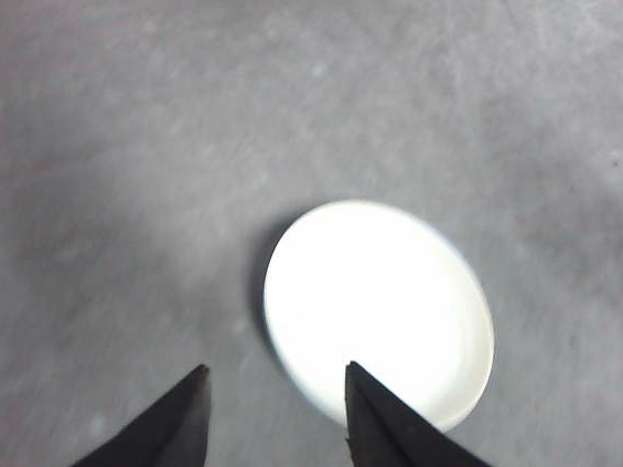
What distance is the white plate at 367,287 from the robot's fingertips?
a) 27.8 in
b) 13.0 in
b
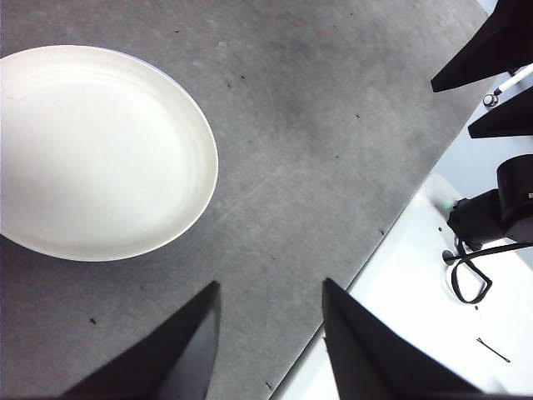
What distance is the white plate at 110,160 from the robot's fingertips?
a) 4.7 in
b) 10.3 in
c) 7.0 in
b
